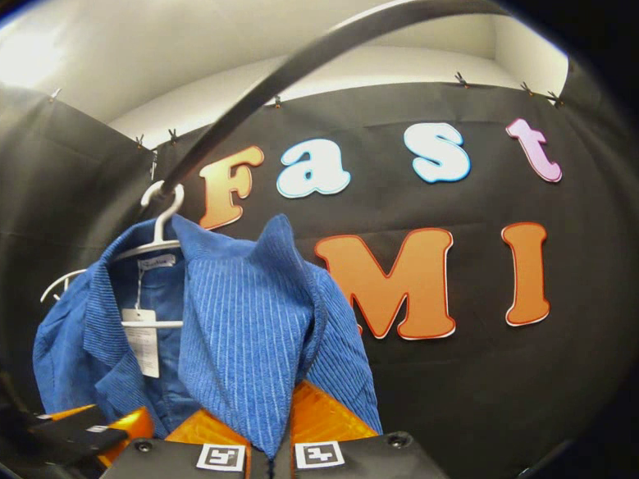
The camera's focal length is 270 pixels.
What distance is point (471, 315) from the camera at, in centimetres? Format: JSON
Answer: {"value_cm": 59.3}
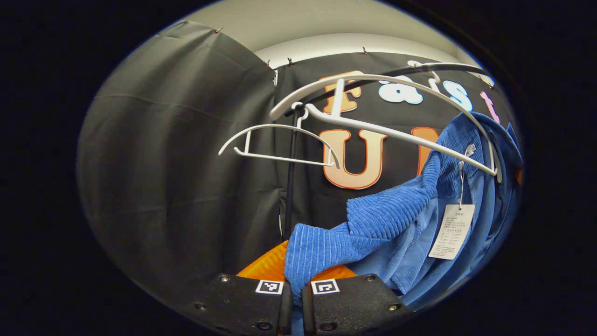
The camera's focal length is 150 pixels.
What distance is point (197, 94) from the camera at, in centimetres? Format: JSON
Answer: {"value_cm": 40.5}
